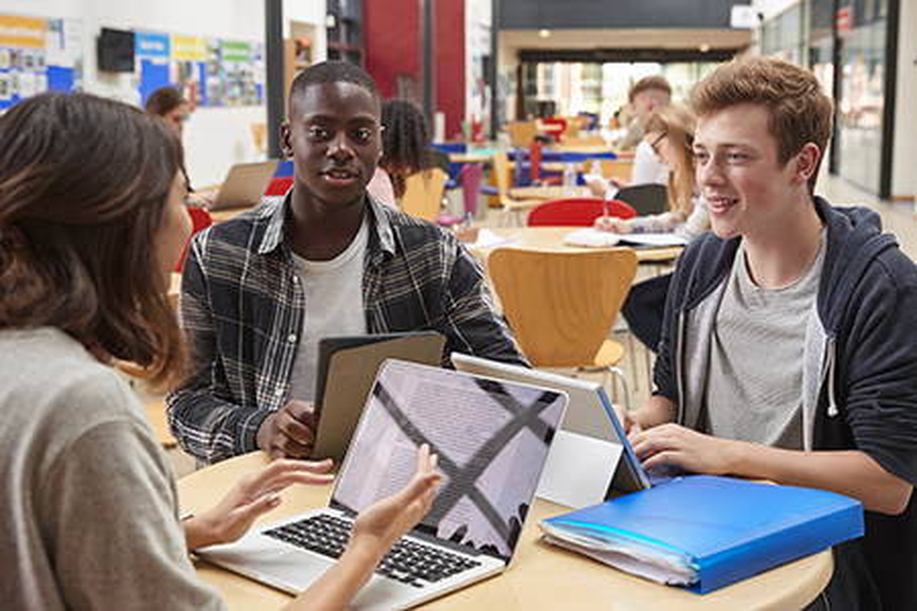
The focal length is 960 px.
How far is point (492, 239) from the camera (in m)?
4.074
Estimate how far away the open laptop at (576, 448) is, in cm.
134.7
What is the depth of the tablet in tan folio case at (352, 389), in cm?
142.6
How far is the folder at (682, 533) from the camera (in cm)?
118.5
